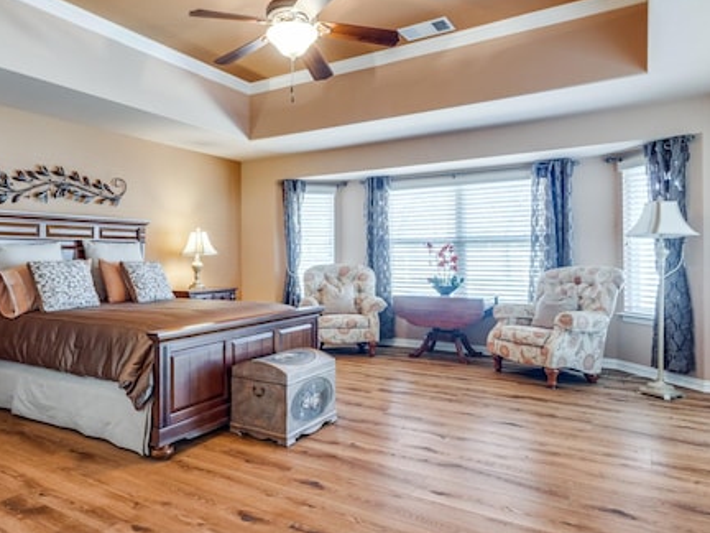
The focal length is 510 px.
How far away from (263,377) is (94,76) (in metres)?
2.56

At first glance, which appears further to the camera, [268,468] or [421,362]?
[421,362]

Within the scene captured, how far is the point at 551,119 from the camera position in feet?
15.4

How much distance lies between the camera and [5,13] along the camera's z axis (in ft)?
9.92

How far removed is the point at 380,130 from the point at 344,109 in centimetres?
45

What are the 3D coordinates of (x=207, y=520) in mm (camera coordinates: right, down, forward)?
(-598, 1017, 2062)

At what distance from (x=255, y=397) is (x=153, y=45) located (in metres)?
2.99

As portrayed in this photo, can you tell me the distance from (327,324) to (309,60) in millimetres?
2884

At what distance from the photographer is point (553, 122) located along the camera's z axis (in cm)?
469

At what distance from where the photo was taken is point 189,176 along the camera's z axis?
18.3ft

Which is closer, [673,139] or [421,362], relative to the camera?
[673,139]

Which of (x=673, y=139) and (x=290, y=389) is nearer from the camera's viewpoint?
(x=290, y=389)

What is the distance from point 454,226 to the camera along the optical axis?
576cm

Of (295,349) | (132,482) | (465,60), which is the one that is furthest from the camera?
(465,60)

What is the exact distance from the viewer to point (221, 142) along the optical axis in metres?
5.18

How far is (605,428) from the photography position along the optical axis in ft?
10.9

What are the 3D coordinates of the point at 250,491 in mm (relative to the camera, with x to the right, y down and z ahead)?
(-480, 1010, 2330)

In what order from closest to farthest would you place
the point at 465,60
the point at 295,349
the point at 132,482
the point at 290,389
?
the point at 132,482 < the point at 290,389 < the point at 295,349 < the point at 465,60

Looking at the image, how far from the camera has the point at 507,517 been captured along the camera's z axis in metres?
2.18

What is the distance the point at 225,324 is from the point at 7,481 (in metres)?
1.30

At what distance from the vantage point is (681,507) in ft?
7.61

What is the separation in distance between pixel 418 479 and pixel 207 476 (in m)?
1.01

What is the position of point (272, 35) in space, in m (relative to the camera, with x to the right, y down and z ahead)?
(-0.46, -1.26, 2.71)
